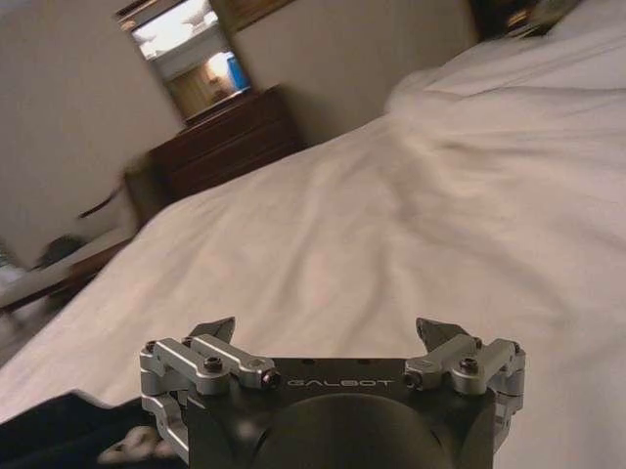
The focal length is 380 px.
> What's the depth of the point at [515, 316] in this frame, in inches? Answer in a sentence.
Relative to the camera, the point at [515, 316] sits at a depth of 13.5 inches.
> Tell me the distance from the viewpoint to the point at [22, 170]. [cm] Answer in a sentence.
The point at [22, 170] is at a depth of 337.9 centimetres.
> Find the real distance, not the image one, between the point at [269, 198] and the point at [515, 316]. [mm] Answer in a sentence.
The distance of the point at [269, 198] from the point at [515, 316] is about 736 millimetres.
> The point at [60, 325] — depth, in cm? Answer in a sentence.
In camera coordinates, the point at [60, 325] has a depth of 86.1 centimetres.
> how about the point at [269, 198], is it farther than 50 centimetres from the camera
yes
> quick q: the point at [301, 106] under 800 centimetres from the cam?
yes
